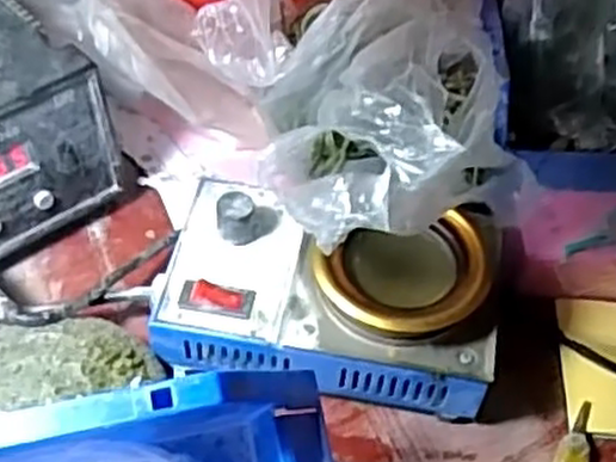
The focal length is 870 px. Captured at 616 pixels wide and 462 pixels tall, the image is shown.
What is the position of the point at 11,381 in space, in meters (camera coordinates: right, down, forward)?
(-0.123, 0.063, 0.364)

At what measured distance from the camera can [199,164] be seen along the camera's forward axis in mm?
496

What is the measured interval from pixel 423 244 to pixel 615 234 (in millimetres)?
102

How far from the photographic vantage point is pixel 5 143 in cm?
40.3

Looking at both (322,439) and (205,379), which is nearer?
(205,379)

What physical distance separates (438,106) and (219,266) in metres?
0.13

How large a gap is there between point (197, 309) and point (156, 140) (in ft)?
0.51

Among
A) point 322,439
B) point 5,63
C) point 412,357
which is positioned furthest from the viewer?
point 5,63

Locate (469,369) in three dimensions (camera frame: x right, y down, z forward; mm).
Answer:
(70, 60, 370)

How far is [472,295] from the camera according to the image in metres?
0.37

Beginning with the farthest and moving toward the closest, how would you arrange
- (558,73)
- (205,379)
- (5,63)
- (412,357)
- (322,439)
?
(558,73) > (5,63) > (412,357) > (322,439) > (205,379)

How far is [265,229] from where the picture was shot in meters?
0.42

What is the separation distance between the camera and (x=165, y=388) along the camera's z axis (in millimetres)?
274

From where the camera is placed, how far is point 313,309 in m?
0.39

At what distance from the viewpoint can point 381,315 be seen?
0.37 m

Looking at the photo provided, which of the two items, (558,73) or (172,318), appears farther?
(558,73)

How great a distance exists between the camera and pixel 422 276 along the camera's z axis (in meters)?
0.39

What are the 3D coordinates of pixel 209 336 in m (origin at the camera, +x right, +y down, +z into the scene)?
(-0.043, 0.046, 0.381)

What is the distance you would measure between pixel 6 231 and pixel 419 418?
21.7 centimetres

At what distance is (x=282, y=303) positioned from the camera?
15.26 inches

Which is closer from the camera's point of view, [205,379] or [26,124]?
[205,379]

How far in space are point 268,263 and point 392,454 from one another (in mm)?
104

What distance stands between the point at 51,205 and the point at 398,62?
19.3 centimetres
